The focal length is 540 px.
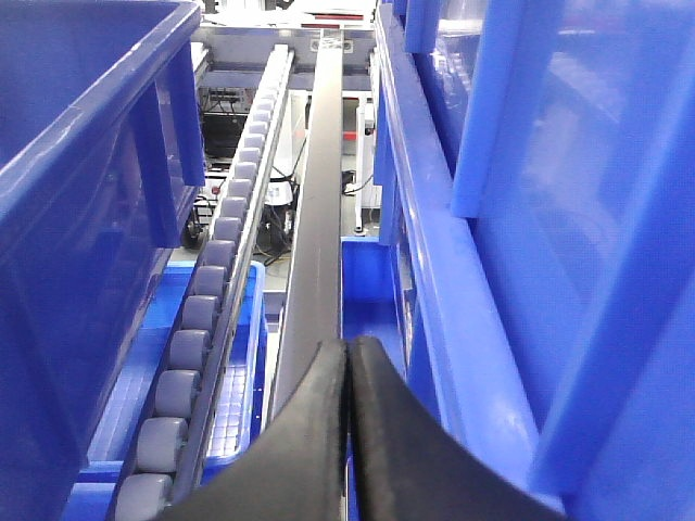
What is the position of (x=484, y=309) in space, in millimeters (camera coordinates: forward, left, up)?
(154, -39, -19)

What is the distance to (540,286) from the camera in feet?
0.430

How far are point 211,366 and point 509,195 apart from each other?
0.861 ft

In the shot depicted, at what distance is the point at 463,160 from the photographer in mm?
182

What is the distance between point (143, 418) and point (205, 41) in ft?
2.676

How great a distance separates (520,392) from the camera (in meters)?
0.126

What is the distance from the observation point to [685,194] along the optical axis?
0.217ft

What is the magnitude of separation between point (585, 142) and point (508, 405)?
0.060 m

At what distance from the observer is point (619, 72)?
99 mm

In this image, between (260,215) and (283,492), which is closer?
(283,492)

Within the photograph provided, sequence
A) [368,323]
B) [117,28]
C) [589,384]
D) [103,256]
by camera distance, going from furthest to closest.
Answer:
[368,323] > [117,28] > [103,256] > [589,384]

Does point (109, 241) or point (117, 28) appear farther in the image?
point (117, 28)

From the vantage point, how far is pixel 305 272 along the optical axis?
419mm

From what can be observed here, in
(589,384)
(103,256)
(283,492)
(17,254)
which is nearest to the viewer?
(283,492)

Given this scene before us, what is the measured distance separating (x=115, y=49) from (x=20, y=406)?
346mm

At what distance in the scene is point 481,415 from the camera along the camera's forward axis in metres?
0.121

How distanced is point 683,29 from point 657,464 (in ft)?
0.261

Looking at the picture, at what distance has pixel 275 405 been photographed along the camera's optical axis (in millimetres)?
321

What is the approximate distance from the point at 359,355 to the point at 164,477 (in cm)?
23.3

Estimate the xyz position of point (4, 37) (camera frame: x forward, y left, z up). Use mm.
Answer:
(455, 288, 174)

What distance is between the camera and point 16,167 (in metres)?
0.205

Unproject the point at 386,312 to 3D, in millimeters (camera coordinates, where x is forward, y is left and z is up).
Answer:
(1124, -82, -146)

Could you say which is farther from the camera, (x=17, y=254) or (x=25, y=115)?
(x=25, y=115)
